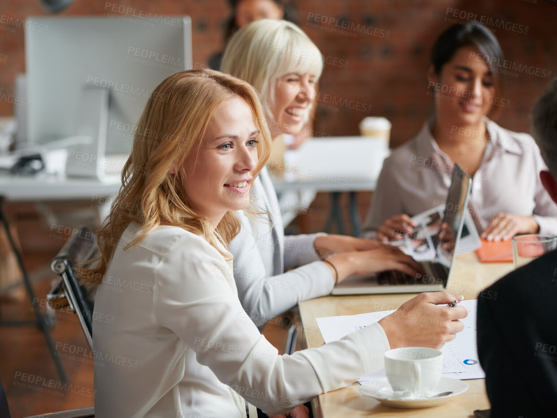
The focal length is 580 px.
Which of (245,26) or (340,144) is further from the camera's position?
(340,144)

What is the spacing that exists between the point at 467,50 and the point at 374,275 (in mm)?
910

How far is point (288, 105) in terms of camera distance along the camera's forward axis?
1526 mm

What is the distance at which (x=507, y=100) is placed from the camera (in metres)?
4.03

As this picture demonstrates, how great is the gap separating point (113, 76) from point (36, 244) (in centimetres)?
237

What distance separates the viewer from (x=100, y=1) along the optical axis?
158 inches

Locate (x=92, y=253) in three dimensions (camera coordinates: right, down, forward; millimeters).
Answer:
(-422, 101, 1302)

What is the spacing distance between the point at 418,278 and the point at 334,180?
130 centimetres

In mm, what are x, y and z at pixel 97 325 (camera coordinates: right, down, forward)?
(-326, 208, 1029)

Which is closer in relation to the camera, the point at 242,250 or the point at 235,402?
the point at 235,402

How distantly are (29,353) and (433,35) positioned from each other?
322 centimetres

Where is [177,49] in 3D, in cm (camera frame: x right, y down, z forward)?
(-41, -65, 233)

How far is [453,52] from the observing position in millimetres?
1919

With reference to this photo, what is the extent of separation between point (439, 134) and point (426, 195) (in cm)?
25

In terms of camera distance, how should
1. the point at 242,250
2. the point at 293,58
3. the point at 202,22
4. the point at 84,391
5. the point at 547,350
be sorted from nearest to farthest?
1. the point at 547,350
2. the point at 242,250
3. the point at 293,58
4. the point at 84,391
5. the point at 202,22

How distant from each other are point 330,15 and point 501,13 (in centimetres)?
116

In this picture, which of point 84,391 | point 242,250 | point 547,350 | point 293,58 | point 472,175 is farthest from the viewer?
point 84,391

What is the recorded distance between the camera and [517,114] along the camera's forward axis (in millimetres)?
4046

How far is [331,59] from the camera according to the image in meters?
4.06

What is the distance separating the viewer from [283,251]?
1.48 metres

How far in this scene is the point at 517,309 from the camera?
0.66 meters

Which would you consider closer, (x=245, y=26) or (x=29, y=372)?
(x=245, y=26)

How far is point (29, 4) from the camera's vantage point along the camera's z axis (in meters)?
4.01
